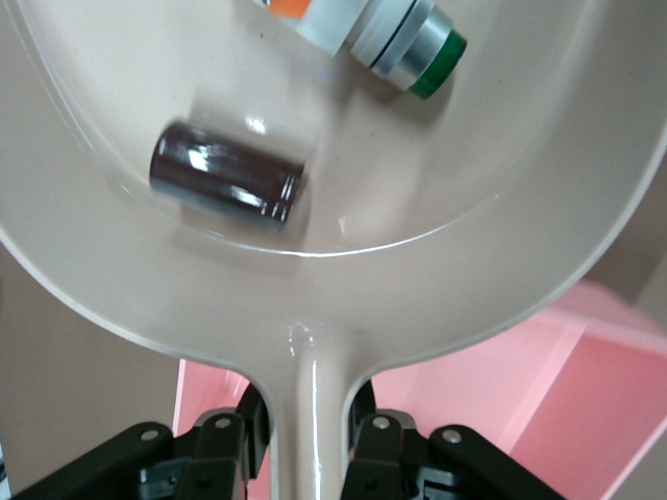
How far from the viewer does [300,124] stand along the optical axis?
157 mm

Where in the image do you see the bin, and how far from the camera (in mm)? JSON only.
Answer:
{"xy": [584, 396], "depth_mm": 328}

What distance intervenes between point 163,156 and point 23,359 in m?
0.41

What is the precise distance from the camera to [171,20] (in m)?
0.14

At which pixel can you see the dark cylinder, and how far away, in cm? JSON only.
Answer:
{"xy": [224, 190], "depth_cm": 16.1}

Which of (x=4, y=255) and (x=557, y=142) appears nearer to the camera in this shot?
(x=557, y=142)

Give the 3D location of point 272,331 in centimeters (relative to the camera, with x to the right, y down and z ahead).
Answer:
(-2.3, 2.8, 14.8)

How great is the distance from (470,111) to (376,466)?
12.7cm

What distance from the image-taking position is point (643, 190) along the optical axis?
118 millimetres

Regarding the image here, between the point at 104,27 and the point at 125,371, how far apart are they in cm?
37.5

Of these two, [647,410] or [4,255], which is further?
[4,255]

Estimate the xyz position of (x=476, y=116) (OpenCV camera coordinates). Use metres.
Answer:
(0.053, -0.053, 0.153)

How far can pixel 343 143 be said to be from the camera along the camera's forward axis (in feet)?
0.53

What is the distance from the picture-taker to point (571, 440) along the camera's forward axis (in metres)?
0.33

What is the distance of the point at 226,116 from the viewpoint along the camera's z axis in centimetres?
15.5

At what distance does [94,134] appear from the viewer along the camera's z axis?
0.15 meters

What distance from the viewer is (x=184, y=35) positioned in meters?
0.14

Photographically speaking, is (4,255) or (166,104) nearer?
(166,104)

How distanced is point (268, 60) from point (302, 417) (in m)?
0.12
